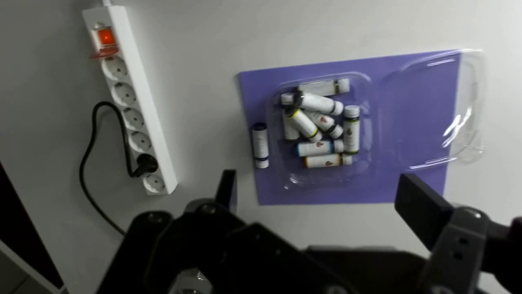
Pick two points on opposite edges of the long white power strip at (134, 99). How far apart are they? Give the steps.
Actual span: about 5.8 cm
Edges: (117, 105), (151, 94)
Span in pixels = sqrt((151 - 117)^2 + (105 - 94)^2) = 36 px
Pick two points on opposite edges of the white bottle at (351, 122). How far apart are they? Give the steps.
Actual span: about 8.1 cm
Edges: (351, 105), (351, 154)
Span in pixels = 154 - 105 = 49 px
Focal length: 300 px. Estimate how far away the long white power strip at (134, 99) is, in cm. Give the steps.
Depth = focal length * actual span / span in pixels = 300 * 5.8 / 36 = 48.3 cm
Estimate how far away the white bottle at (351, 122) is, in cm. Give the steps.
Depth = focal length * actual span / span in pixels = 300 * 8.1 / 49 = 49.6 cm
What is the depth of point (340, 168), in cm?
53.1
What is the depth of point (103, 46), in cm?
46.3
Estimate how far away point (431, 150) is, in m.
0.50
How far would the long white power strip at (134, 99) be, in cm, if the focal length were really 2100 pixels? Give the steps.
Depth = focal length * actual span / span in pixels = 2100 * 5.8 / 36 = 338.3 cm
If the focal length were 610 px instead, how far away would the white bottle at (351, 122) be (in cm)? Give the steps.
Depth = focal length * actual span / span in pixels = 610 * 8.1 / 49 = 100.8 cm
